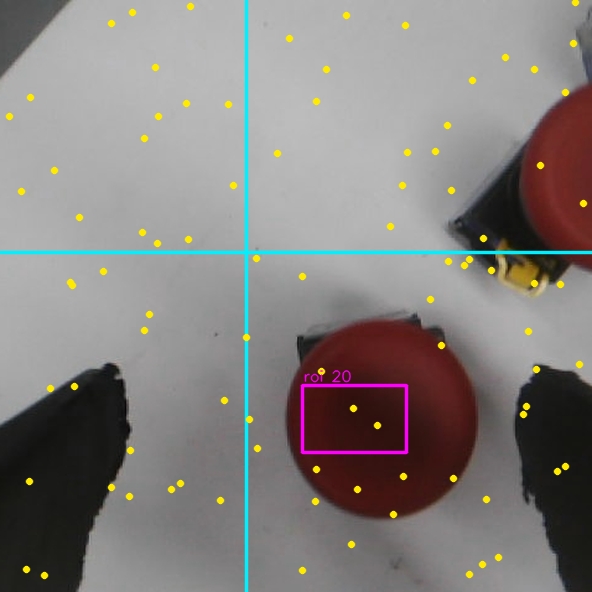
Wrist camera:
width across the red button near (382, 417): 3.8 centimetres
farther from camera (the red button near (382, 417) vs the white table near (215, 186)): the white table
